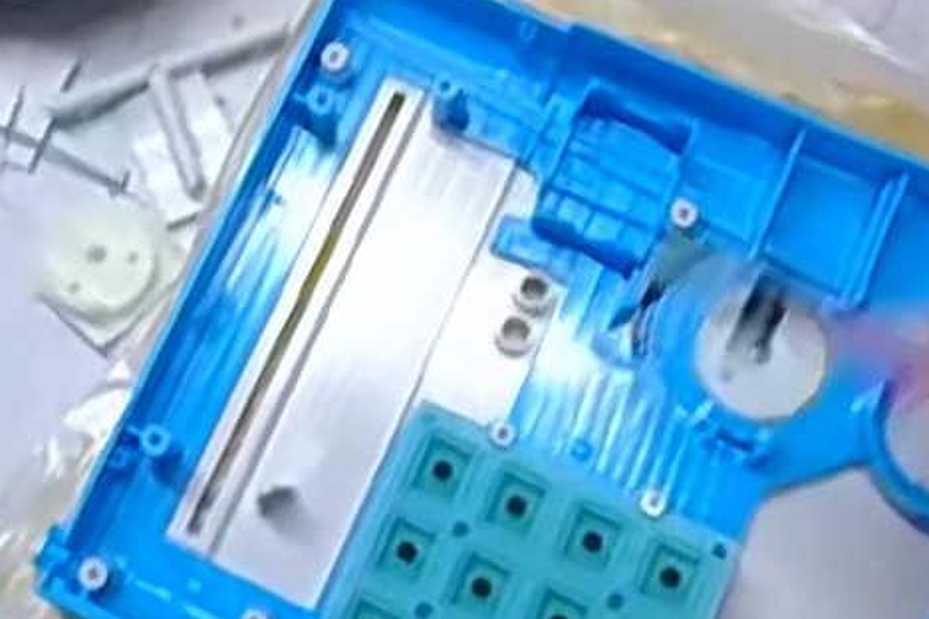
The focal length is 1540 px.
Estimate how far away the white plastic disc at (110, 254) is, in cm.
31.7
